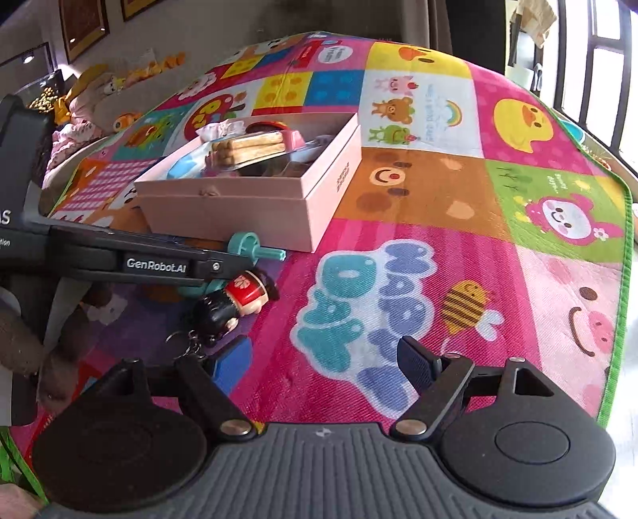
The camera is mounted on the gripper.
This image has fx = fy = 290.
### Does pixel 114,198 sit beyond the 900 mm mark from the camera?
no

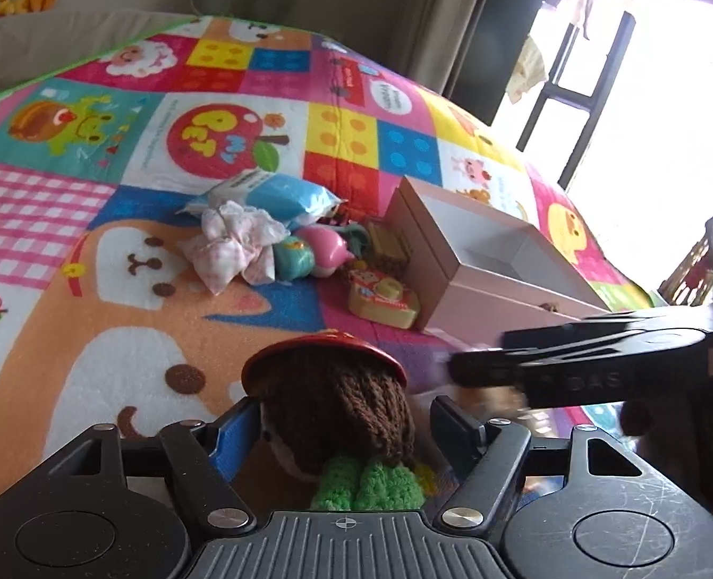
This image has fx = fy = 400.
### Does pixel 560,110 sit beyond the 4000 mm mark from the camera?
no

